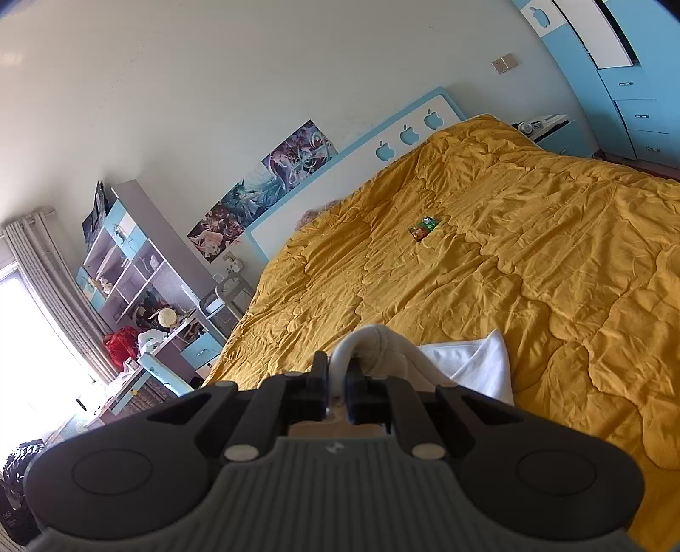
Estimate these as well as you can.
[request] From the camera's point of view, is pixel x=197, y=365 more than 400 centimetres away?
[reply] no
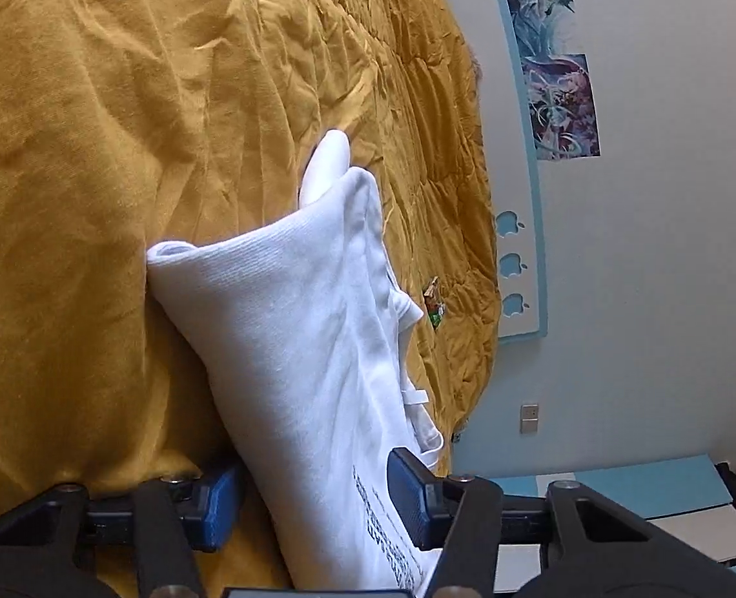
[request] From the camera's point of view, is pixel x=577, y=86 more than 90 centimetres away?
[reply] yes
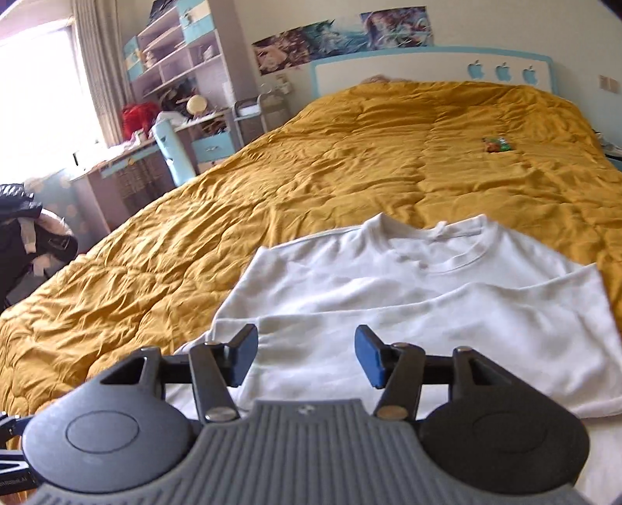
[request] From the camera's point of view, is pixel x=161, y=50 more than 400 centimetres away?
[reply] no
